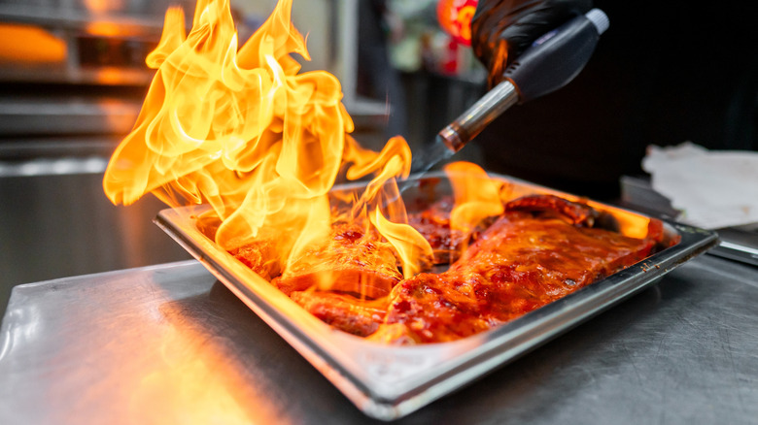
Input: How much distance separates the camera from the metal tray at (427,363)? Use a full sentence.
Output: The metal tray at (427,363) appears at a camera distance of 311 millimetres.
